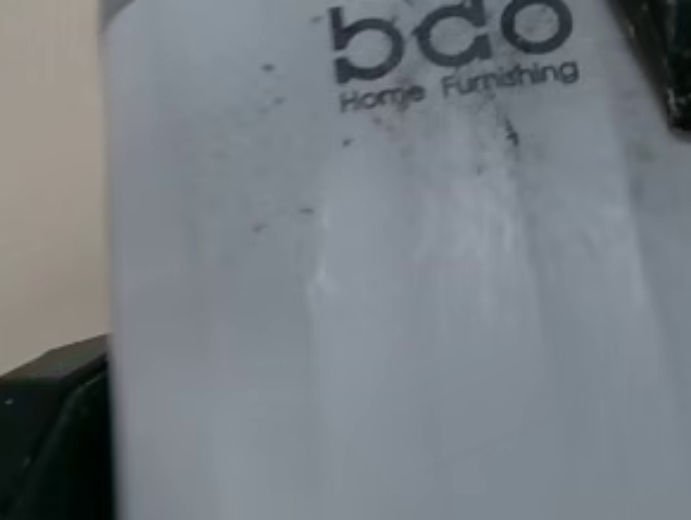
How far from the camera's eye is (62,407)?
73 millimetres

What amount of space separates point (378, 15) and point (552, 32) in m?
0.01

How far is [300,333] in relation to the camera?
0.220 ft

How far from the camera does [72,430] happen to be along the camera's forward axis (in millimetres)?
72

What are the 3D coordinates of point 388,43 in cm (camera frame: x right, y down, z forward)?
(0.3, -1.7, 7.6)

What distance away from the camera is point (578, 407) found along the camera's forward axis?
6.2 centimetres

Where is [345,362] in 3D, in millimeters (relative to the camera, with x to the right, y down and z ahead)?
(0, 7, 66)

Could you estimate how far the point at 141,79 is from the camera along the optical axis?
0.263ft

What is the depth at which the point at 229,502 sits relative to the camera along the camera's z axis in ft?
0.21

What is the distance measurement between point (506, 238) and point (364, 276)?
0.035 ft

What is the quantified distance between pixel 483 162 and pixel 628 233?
12 mm

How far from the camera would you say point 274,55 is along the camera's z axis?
77mm

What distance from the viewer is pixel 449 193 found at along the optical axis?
0.227 ft

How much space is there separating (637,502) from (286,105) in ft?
0.13

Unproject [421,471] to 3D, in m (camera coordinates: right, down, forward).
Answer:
(0.005, 0.014, 0.063)

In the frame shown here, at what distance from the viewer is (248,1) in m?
0.08
